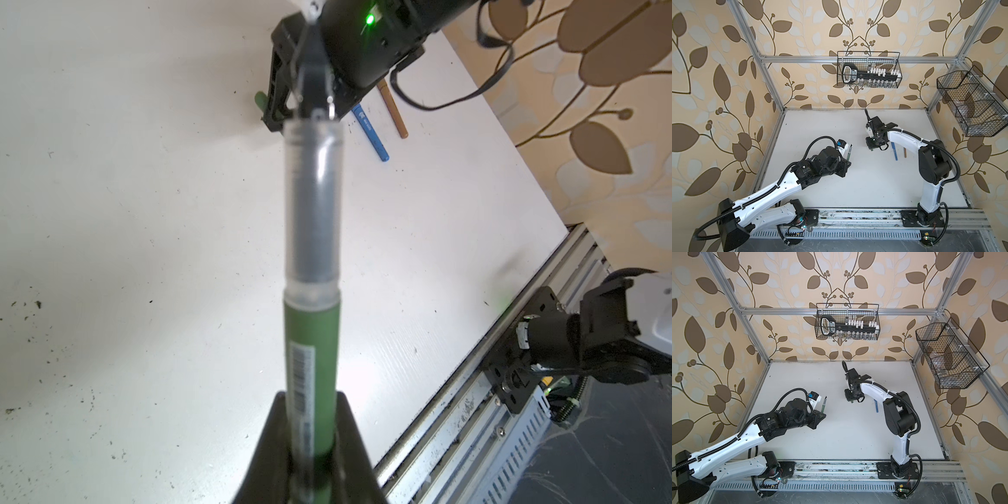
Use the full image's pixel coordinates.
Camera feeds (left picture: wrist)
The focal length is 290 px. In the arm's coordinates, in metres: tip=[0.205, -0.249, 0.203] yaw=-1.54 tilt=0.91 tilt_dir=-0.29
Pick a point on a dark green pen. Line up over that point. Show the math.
Dark green pen: at (309, 344)
Going straight down, the gripper lands at: (225, 384)
Error right in the picture ≈ -0.017 m, after correcting for the viewing angle (in raw pixels, the point is right of the landing spot)
Error up in the picture ≈ 0.016 m
Picture right, in the arm's axes = (cos(yaw), sin(yaw)) = (cos(-1.54), sin(-1.54)) = (0.031, -1.000)
Picture up, in the arm's axes = (-sin(yaw), cos(yaw)) = (1.000, 0.031)
Move = error right * picture right + error up * picture up = -0.017 * (0.031, -1.000) + 0.016 * (1.000, 0.031) = (0.015, 0.017) m
New position = tip + move = (0.205, -0.249) + (0.015, 0.017) = (0.220, -0.232) m
Distance to move = sqrt(0.015^2 + 0.017^2) = 0.023 m
Already lined up (within 0.02 m)? 0.023 >= 0.02, so no
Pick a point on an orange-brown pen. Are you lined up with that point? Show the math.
Orange-brown pen: at (393, 112)
Going straight down, the gripper lands at: (225, 384)
Error right in the picture ≈ 0.208 m
Error up in the picture ≈ 0.346 m
Picture right, in the arm's axes = (cos(yaw), sin(yaw)) = (cos(-1.54), sin(-1.54)) = (0.031, -1.000)
Picture up, in the arm's axes = (-sin(yaw), cos(yaw)) = (1.000, 0.031)
Move = error right * picture right + error up * picture up = 0.208 * (0.031, -1.000) + 0.346 * (1.000, 0.031) = (0.352, -0.197) m
New position = tip + move = (0.205, -0.249) + (0.352, -0.197) = (0.557, -0.446) m
Distance to move = sqrt(0.352^2 + (-0.197)^2) = 0.403 m
Lined up (within 0.02 m)? 0.403 >= 0.02, so no
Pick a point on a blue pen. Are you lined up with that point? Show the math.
Blue pen: at (370, 135)
Going straight down, the gripper lands at: (225, 384)
Error right in the picture ≈ 0.164 m
Error up in the picture ≈ 0.294 m
Picture right, in the arm's axes = (cos(yaw), sin(yaw)) = (cos(-1.54), sin(-1.54)) = (0.031, -1.000)
Picture up, in the arm's axes = (-sin(yaw), cos(yaw)) = (1.000, 0.031)
Move = error right * picture right + error up * picture up = 0.164 * (0.031, -1.000) + 0.294 * (1.000, 0.031) = (0.299, -0.155) m
New position = tip + move = (0.205, -0.249) + (0.299, -0.155) = (0.504, -0.404) m
Distance to move = sqrt(0.299^2 + (-0.155)^2) = 0.337 m
Lined up (within 0.02 m)? 0.337 >= 0.02, so no
